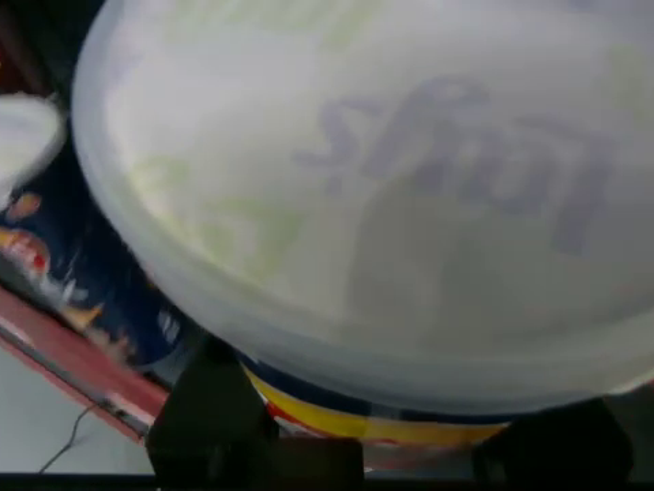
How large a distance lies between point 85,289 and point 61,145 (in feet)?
0.287

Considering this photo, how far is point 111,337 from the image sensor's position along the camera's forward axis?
0.285 m

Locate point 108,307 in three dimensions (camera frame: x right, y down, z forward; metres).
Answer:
(-0.130, 0.037, 0.263)

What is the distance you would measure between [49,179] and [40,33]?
0.421 meters

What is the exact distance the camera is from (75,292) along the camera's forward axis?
0.797 feet

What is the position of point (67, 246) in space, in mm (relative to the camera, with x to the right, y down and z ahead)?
(-126, 0, 216)

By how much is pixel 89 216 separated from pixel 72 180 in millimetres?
22

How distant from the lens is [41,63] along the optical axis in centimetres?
48.3

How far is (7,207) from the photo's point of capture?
18.5cm

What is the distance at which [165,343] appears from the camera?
0.323 metres

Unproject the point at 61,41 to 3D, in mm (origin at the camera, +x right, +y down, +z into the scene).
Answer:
(-315, -242, 527)

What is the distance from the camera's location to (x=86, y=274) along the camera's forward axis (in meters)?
0.236

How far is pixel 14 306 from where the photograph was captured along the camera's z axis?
398 mm

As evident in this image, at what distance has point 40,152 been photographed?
18.5 centimetres

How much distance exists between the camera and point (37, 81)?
48.3cm
